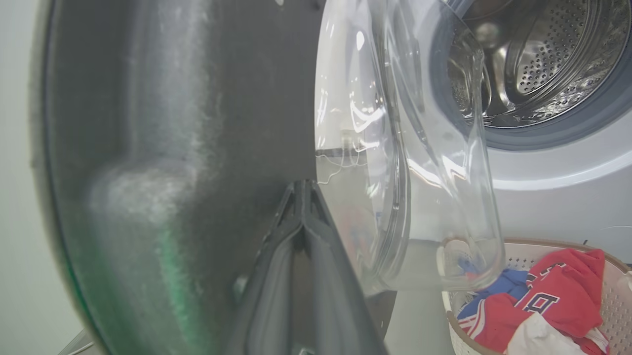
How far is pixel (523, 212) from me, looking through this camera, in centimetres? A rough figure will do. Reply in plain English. Along the camera's viewing axis, pixel (523, 212) is 50 centimetres out.
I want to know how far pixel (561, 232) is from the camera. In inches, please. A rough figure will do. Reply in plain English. The distance between the lens and pixel (561, 232) is 19 inches.
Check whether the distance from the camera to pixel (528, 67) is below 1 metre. yes
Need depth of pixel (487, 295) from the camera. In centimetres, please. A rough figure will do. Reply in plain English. The distance from the camera to pixel (487, 295) is 46 centimetres.
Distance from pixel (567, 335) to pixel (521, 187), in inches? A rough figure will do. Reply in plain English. The actual distance between pixel (521, 187) and pixel (567, 335) is close to 10 inches.
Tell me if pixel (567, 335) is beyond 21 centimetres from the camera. yes
